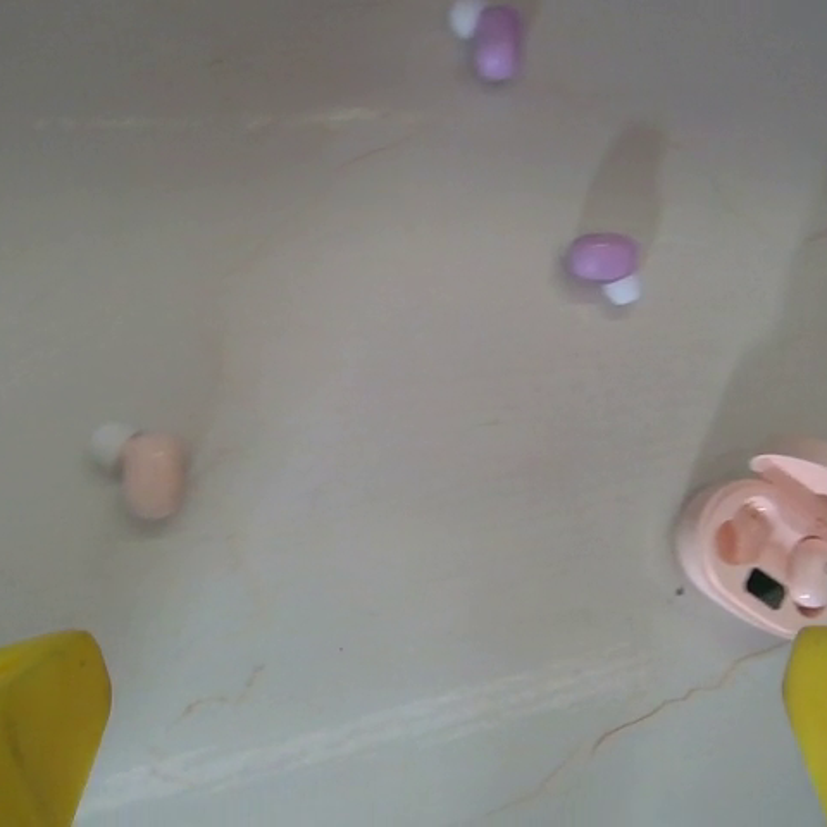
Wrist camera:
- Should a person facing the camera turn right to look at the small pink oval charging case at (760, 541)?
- no
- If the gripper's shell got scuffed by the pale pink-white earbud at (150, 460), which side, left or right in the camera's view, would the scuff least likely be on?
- right
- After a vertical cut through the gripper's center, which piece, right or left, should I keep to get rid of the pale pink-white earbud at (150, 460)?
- right
